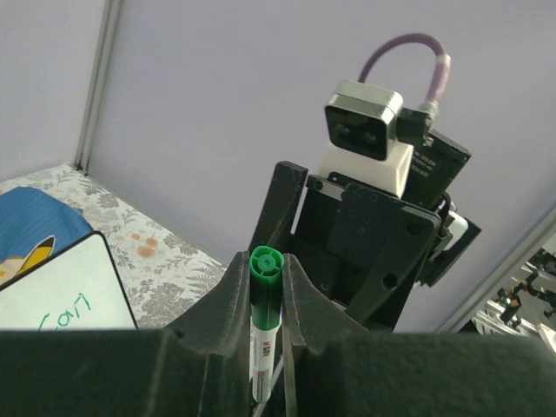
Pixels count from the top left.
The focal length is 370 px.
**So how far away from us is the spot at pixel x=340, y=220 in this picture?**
9.3 in

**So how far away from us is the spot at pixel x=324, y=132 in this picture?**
31.8 in

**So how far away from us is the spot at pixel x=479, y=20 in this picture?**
25.8 in

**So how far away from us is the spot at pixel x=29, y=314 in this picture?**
17.3 in

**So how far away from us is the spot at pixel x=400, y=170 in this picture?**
9.4 in

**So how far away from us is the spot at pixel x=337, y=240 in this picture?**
9.3 in

